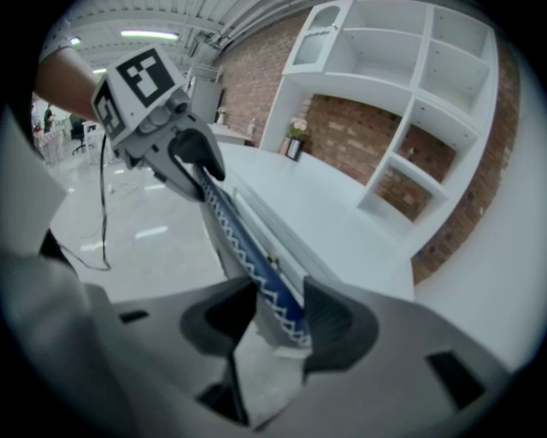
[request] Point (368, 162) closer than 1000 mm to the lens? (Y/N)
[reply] Y
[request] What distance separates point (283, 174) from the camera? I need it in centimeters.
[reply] Approximately 51.2 cm.
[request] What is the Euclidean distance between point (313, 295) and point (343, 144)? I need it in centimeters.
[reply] My estimate is 90.0 cm.
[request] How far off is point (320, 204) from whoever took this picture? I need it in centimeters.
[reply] Somewhere near 38.9 cm.
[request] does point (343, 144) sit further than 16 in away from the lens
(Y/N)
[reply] Y
